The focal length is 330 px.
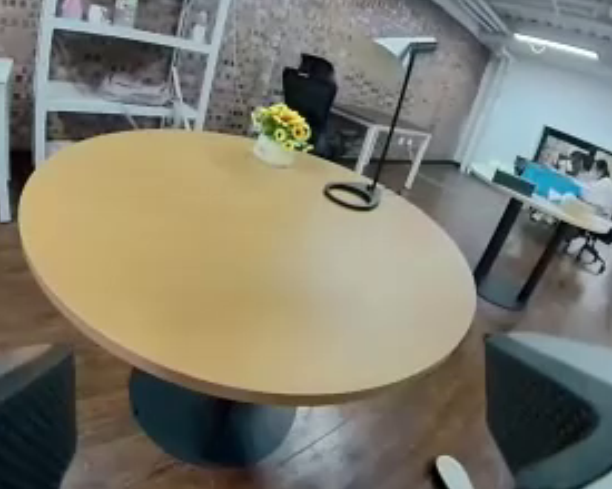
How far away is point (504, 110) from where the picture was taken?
5.894 m

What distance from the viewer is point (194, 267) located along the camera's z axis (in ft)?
1.654

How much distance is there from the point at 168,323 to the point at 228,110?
2.968 meters

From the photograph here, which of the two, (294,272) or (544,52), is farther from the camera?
(544,52)

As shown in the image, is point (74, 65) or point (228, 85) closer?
point (74, 65)

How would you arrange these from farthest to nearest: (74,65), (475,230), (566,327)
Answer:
(475,230), (566,327), (74,65)

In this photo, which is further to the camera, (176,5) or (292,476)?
(176,5)

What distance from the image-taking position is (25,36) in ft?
5.135

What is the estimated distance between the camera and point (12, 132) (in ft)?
6.144

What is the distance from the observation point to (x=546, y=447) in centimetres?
9.0

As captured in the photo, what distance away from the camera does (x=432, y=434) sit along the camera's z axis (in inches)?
50.12

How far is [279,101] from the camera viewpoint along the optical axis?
3.281 meters

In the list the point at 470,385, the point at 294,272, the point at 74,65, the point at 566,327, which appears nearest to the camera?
the point at 294,272

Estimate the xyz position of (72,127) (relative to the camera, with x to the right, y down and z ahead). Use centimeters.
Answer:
(-182.2, -85.6, 213.2)

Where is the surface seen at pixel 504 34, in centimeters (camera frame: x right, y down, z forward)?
(374.9, -368.4, 492.3)

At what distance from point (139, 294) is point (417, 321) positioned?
432 mm

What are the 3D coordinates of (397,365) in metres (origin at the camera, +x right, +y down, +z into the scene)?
(0.125, 0.169, 0.457)

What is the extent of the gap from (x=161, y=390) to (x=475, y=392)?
1.393m

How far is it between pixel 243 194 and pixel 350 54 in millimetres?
3542

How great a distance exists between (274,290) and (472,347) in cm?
172.2

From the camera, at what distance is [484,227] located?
374.4cm

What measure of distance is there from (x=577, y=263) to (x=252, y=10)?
475.0cm

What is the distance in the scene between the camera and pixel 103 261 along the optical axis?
441 millimetres
